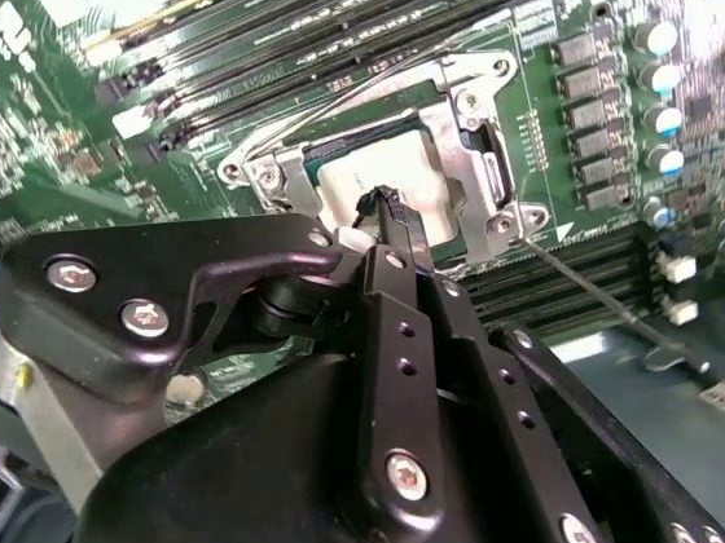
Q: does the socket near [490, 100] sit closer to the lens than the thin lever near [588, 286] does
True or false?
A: True.
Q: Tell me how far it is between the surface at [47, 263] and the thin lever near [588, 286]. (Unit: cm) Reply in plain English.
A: Straight-line distance, the surface at [47, 263] to the thin lever near [588, 286]: 18.1 centimetres.
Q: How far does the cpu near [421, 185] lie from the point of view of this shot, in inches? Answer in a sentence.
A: In this image, the depth of the cpu near [421, 185] is roughly 6.8 inches.
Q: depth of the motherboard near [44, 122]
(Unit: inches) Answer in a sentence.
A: From the viewpoint of this photo, the motherboard near [44, 122] is 6.5 inches away.
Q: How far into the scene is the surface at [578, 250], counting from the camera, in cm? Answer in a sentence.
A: The range from the camera to the surface at [578, 250] is 19.3 centimetres.
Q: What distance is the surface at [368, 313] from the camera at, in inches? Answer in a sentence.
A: The camera sees the surface at [368, 313] at a depth of 3.9 inches.
